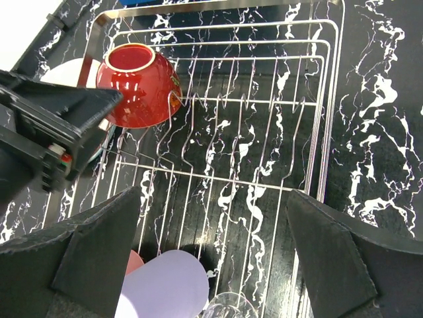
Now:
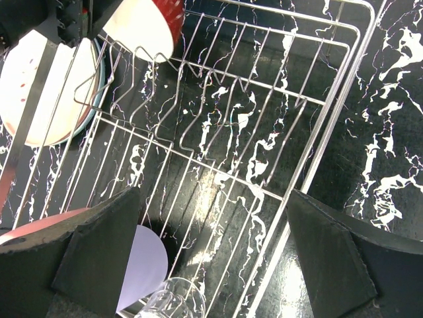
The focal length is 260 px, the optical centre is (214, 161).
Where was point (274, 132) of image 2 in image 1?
[271, 160]
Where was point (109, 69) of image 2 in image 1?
hidden
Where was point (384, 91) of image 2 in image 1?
[364, 126]
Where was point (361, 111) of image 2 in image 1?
[345, 143]
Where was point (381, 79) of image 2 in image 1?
[360, 116]
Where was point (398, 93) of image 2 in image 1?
[375, 128]
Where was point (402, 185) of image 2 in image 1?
[383, 207]
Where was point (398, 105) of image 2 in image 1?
[376, 137]
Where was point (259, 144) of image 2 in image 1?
[258, 171]
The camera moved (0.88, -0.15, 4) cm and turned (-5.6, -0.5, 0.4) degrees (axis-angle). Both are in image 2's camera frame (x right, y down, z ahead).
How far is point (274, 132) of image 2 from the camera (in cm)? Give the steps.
Match in image 1: (271, 160)
Lens distortion: small
Corrected for the turn = (271, 160) rotated by (5.6, 0.5, -0.4) degrees = (274, 134)
Disparity in y = 134 - 132 = 2 px, too small to triangulate
Estimated depth ≈ 30.5 cm
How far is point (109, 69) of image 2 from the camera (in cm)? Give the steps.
Match in image 1: hidden, so can't triangulate
Estimated depth ≈ 39.3 cm
